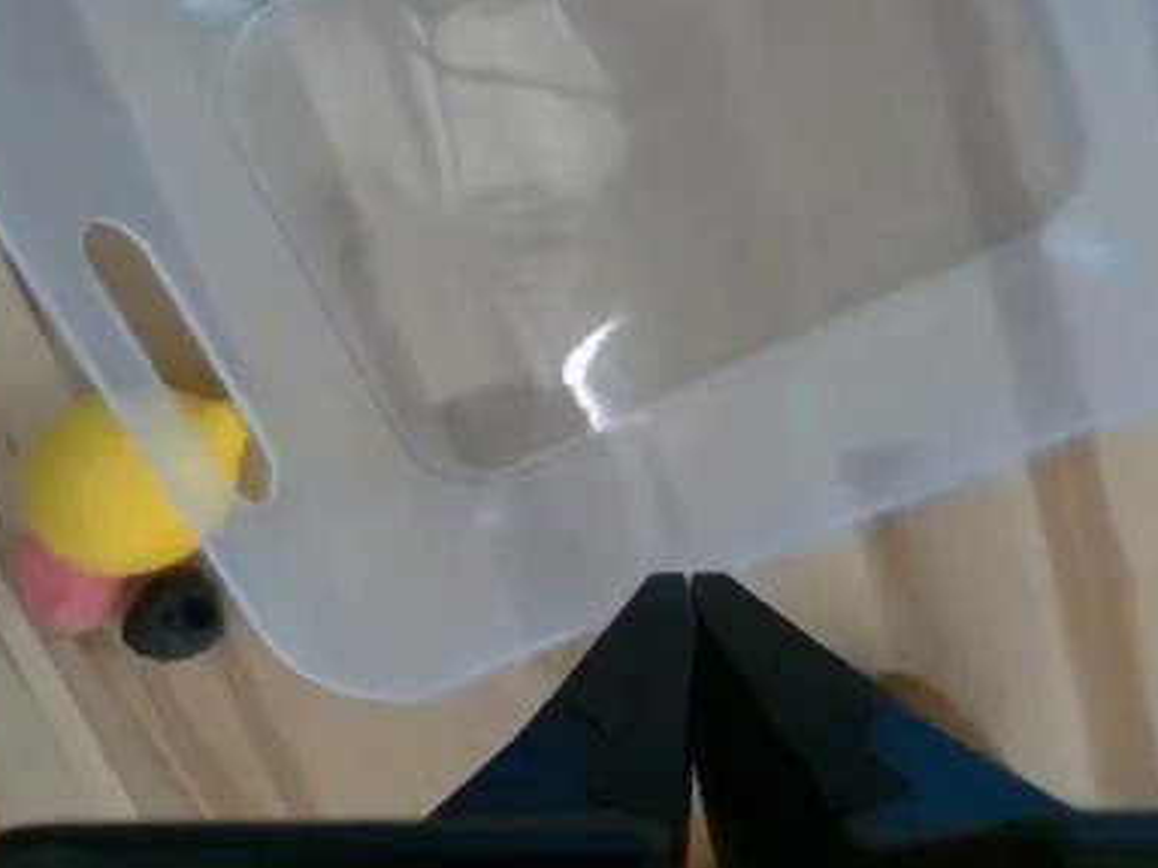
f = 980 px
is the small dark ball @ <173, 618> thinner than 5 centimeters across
Yes.

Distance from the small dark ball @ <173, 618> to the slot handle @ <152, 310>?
7.8 centimeters.

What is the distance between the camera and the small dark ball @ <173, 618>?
24.8 centimeters.

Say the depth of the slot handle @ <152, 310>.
24.1 centimeters.

